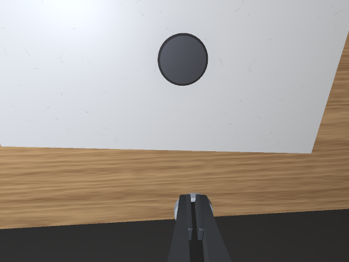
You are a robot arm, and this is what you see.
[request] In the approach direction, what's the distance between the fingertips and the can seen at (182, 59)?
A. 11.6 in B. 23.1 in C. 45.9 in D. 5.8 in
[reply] A.
